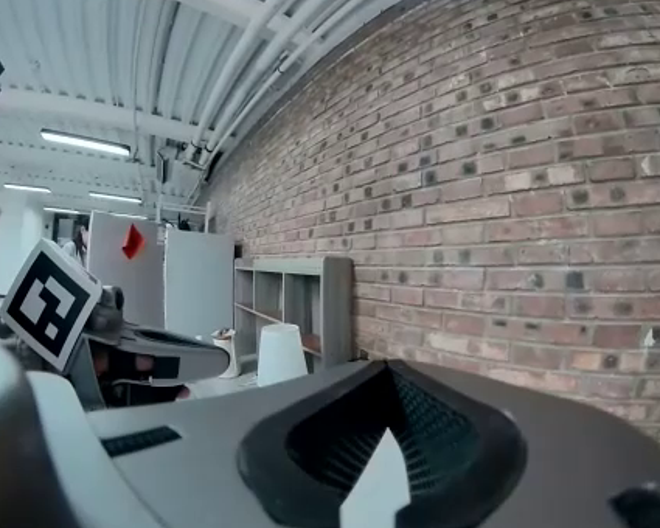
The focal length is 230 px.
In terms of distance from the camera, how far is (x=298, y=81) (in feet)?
4.393

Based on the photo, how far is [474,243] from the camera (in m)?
0.501

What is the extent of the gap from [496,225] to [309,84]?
1.352 m

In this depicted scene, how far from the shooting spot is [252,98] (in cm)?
152.2

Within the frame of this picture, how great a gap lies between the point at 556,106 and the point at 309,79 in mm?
1346

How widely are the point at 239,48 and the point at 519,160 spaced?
5.067 ft

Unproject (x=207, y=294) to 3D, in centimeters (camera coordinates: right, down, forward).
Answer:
(-86.5, 21.4, 163.6)

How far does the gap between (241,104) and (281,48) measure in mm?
660

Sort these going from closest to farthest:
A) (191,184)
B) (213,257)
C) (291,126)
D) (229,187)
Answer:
(291,126) → (213,257) → (229,187) → (191,184)

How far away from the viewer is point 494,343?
456 millimetres

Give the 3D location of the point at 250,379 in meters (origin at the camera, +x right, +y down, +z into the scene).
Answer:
(-0.395, 0.550, 1.095)

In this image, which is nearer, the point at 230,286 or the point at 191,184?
the point at 230,286

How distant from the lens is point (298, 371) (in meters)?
0.688

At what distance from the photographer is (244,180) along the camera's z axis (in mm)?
1917

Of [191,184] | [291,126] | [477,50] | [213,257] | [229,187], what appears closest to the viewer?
[477,50]

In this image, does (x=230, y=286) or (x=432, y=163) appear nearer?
(x=432, y=163)

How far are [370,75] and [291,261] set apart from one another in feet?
2.775

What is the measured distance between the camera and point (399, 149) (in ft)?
2.260

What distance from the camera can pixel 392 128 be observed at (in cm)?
71.6

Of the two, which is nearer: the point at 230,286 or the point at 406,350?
the point at 406,350

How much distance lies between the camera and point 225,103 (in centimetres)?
196.1

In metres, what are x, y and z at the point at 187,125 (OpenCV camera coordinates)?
(-1.720, -1.539, 2.382)

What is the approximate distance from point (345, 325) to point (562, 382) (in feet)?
2.172
